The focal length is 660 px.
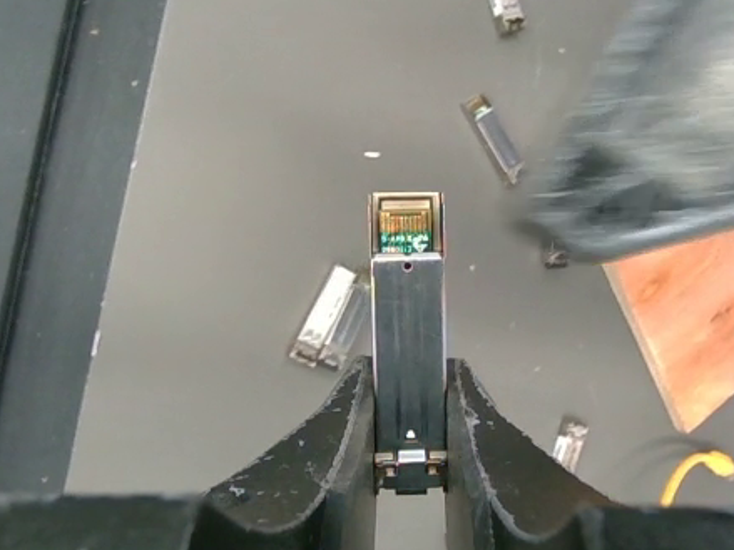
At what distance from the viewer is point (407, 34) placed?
0.370m

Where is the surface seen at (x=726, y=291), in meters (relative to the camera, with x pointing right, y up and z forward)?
(0.253, -0.012, 0.438)

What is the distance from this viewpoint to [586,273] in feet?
1.353

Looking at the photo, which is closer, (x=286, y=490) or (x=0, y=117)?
(x=286, y=490)

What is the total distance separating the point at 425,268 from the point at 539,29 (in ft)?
1.085

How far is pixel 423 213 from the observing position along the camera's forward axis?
0.385 ft

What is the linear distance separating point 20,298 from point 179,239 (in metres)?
0.078

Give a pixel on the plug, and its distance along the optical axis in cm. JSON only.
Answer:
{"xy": [408, 296], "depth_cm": 11.7}

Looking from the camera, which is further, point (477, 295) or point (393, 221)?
point (477, 295)

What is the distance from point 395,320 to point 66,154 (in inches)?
10.63

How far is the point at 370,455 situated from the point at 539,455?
0.078ft

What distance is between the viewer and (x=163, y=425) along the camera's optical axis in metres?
0.343

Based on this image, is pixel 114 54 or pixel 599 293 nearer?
pixel 114 54

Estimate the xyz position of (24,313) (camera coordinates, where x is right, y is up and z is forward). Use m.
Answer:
(-0.164, -0.019, 0.329)

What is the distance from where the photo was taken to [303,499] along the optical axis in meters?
0.076

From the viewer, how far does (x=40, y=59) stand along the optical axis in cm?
31.6

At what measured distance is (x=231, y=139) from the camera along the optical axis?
1.137ft

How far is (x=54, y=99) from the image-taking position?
0.328 metres
